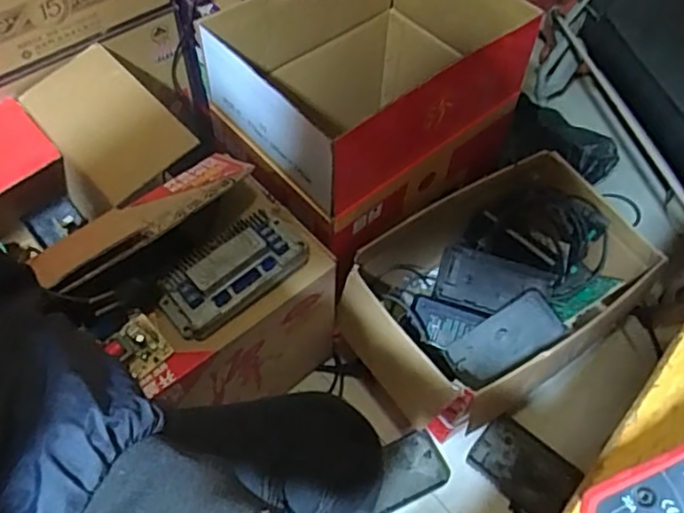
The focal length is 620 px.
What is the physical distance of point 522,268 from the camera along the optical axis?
0.911 metres

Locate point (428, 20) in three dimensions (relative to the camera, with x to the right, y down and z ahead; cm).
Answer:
(13.5, -37.4, 96.8)

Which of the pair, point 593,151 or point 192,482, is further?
point 593,151

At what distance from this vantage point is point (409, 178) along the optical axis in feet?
2.912

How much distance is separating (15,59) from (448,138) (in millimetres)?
613

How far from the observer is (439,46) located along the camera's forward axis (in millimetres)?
991

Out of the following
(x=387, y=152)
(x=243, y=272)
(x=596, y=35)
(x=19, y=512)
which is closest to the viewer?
(x=19, y=512)

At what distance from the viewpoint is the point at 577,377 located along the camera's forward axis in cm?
98.3

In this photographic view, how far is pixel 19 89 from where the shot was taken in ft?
2.831

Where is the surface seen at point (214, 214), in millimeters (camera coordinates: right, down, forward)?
(-166, -56, 794)

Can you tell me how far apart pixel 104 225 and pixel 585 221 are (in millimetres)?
677

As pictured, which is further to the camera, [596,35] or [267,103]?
[596,35]

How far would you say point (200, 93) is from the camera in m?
1.067

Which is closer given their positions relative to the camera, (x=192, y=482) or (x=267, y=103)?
(x=192, y=482)

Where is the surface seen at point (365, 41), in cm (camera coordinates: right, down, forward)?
(3.9, -36.6, 103.5)

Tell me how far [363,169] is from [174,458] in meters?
0.557

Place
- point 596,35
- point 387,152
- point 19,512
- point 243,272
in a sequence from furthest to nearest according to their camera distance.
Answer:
point 596,35 → point 387,152 → point 243,272 → point 19,512

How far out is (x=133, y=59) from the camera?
0.970 m

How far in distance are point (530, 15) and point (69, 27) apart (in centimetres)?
63.5

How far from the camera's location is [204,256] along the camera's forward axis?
2.372ft

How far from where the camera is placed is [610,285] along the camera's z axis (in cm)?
92.6

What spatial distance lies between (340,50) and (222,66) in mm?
305

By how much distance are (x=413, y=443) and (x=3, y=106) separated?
0.757 meters
